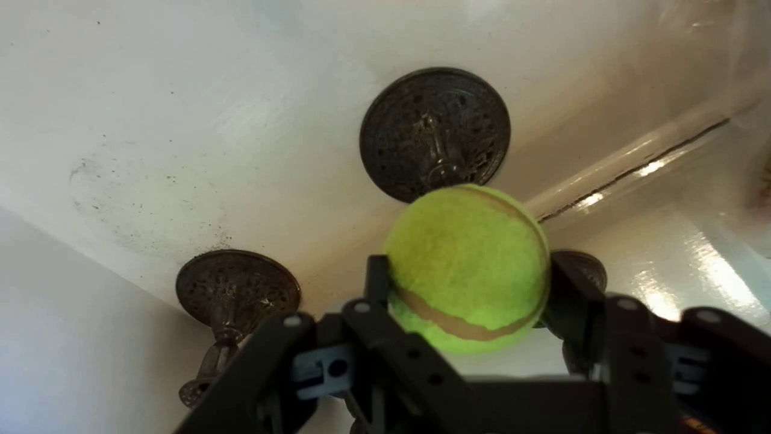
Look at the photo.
[request] Give me the width of the yellow-green tennis ball, please.
[reply] about 0.055m
[request] Could you estimate how far the yellow-green tennis ball is from the camera?
[reply] about 0.146m
